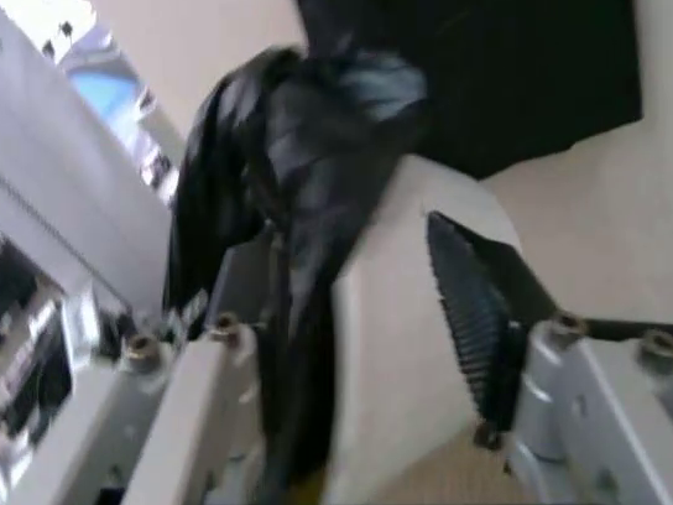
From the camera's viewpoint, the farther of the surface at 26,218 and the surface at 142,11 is the surface at 26,218.
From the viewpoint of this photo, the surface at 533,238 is 57 cm away.
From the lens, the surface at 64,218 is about 113 cm away.
